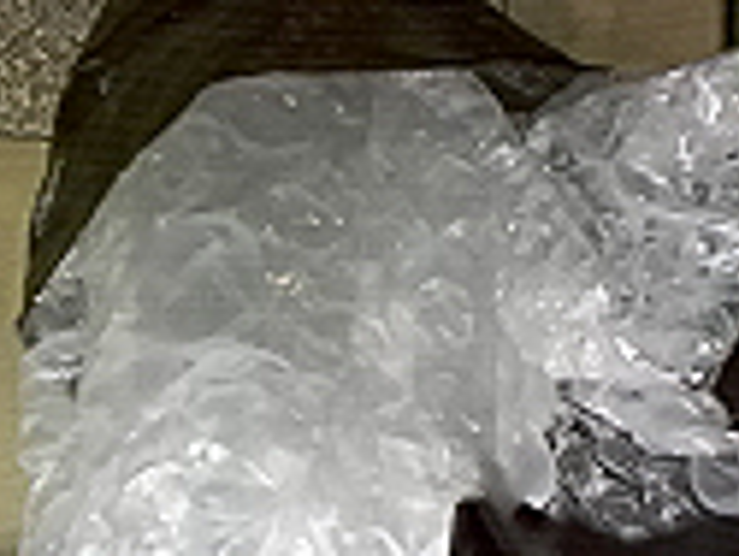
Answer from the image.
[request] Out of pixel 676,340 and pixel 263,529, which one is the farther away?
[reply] Pixel 676,340.
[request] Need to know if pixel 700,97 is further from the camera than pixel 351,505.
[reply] Yes.
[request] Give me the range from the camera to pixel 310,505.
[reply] 4.8 inches.
